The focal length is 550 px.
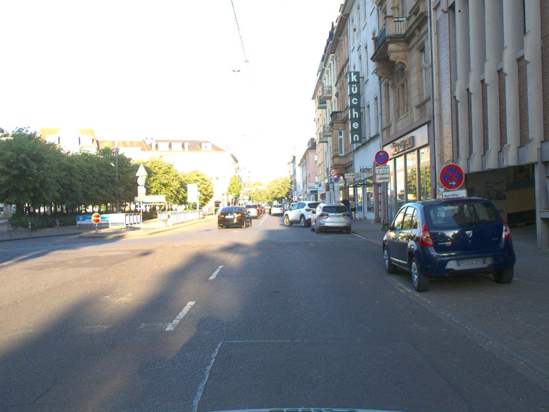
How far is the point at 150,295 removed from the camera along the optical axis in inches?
375

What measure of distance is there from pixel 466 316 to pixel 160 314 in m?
4.24

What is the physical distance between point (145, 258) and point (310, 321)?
10.7 meters

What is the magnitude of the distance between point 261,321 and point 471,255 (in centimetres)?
386

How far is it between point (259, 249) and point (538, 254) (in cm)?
895

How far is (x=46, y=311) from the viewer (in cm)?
848

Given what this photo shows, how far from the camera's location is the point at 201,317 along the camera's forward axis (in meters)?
7.51

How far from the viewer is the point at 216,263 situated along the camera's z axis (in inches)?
562

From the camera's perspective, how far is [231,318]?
744cm

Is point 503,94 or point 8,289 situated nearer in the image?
point 8,289

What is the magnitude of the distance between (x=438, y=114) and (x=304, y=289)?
1397 centimetres

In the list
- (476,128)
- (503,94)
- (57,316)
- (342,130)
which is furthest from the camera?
(342,130)

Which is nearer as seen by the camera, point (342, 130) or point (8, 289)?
point (8, 289)

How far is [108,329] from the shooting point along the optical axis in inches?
277

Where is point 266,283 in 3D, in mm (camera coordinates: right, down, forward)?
(-151, 1406, 10642)

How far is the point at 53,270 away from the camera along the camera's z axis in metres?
14.9

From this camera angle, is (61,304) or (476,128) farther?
(476,128)

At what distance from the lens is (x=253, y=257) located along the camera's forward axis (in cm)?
1574

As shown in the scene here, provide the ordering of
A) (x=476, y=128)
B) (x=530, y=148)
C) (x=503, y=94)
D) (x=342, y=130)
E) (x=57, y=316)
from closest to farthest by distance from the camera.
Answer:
(x=57, y=316) < (x=530, y=148) < (x=503, y=94) < (x=476, y=128) < (x=342, y=130)

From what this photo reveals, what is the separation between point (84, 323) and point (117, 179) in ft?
188

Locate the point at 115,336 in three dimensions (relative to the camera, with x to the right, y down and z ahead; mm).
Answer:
(-1893, 1479, 6644)

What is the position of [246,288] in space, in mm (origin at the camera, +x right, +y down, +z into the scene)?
(-513, 1432, 10096)

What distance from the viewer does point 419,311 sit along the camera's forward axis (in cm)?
801
